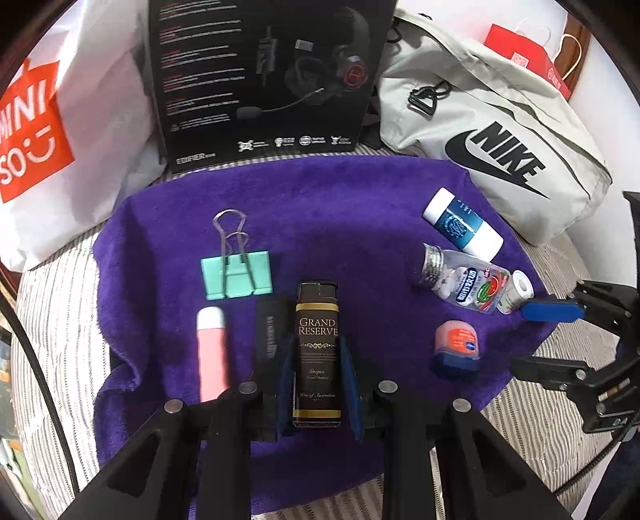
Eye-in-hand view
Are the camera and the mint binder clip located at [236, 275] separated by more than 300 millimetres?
No
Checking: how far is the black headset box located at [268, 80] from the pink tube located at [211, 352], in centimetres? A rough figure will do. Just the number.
22
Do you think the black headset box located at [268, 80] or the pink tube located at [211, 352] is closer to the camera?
pink tube
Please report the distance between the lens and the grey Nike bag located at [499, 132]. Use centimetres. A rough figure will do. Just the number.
17
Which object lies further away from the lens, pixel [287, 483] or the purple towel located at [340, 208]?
purple towel located at [340, 208]
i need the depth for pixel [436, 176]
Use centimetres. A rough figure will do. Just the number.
22
